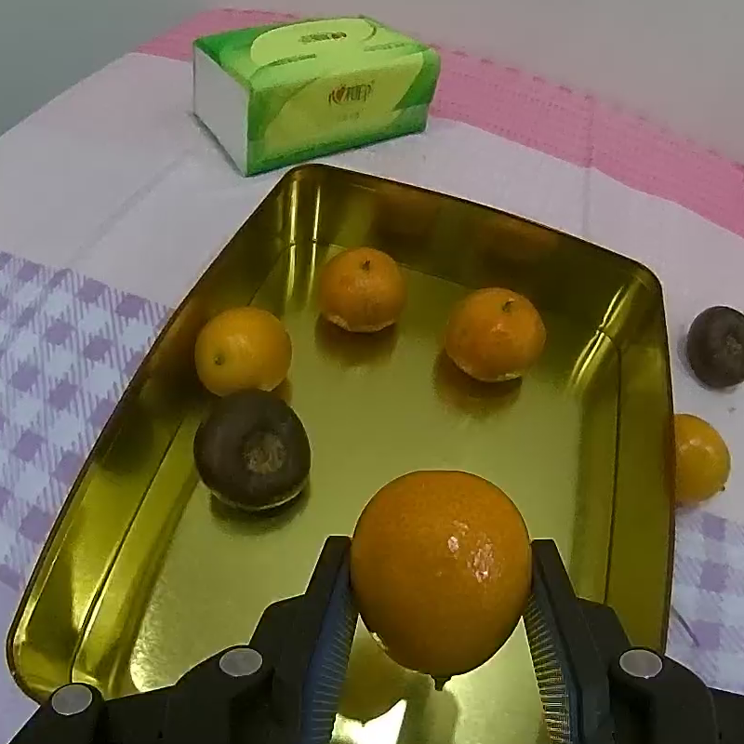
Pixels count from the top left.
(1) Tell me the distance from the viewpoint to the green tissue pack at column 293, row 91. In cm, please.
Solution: 27.1 cm.
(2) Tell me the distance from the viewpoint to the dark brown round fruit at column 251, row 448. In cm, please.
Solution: 18.0 cm.
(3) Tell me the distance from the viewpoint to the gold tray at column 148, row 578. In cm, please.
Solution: 17.2 cm.
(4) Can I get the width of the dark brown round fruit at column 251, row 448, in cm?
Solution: The dark brown round fruit at column 251, row 448: about 4.0 cm.
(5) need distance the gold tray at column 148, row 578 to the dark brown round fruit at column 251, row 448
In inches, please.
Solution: roughly 2.4 in
